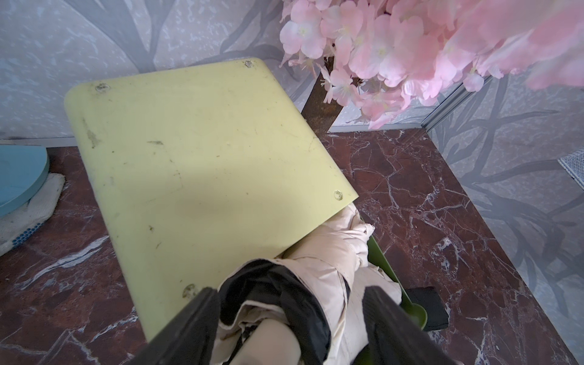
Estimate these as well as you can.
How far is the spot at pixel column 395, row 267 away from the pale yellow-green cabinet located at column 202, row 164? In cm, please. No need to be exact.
43 cm.
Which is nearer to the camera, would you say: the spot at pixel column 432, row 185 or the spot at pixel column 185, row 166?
The spot at pixel column 185, row 166.
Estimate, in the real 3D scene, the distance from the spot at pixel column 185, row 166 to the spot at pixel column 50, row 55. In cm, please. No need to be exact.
32 cm.
